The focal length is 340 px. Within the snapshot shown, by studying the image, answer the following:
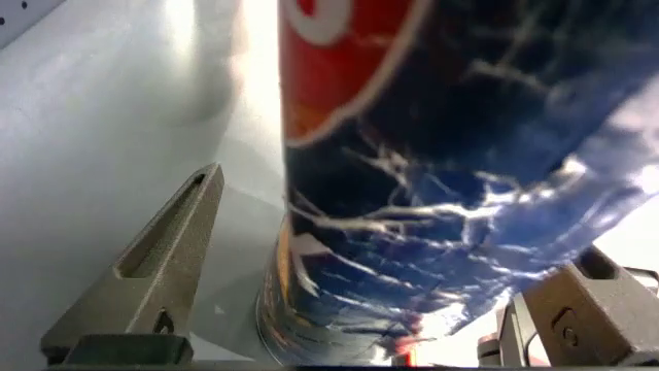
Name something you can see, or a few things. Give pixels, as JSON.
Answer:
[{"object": "can", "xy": [432, 186]}]

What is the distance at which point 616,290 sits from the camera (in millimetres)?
74

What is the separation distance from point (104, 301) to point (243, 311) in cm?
11.2

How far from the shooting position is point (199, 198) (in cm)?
9.9

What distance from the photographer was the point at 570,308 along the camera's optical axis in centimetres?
7.6

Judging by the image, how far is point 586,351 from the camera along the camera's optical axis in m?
0.07

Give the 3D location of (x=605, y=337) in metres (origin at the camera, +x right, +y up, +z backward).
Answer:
(0.057, -0.030, -0.068)

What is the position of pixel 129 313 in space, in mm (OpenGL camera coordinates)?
(-39, -24, -66)

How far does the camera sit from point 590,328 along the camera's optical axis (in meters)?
0.07

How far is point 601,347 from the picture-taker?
6.9 centimetres

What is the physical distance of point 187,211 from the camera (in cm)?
9.4

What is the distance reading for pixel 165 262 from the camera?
0.257 ft
